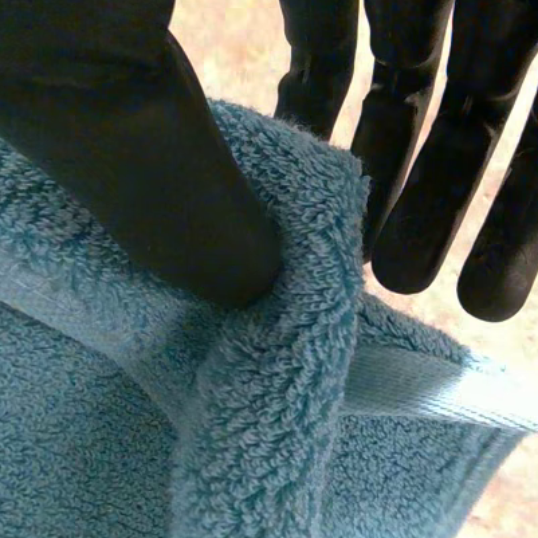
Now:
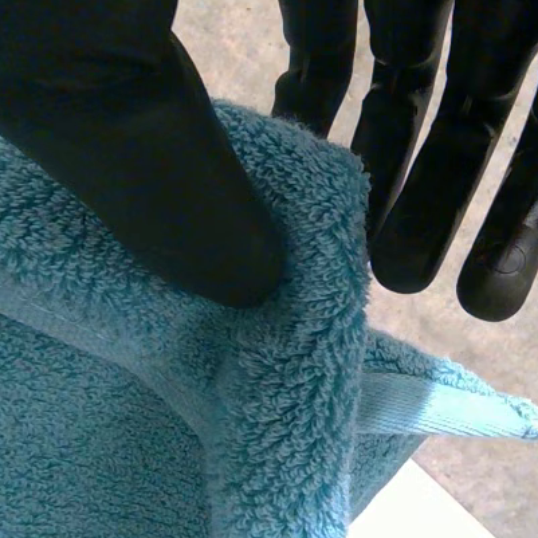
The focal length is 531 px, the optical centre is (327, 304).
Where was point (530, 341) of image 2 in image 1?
out of view
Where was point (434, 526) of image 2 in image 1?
out of view
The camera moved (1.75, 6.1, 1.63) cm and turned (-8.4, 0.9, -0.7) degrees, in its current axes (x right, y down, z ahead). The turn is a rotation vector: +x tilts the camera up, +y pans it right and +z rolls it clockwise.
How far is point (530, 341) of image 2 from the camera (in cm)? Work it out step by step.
Same point in image 1: out of view, so can't triangulate
Depth ≈ 68.1 cm
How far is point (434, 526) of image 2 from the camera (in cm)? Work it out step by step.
Same point in image 1: out of view, so can't triangulate
Depth ≈ 66.1 cm
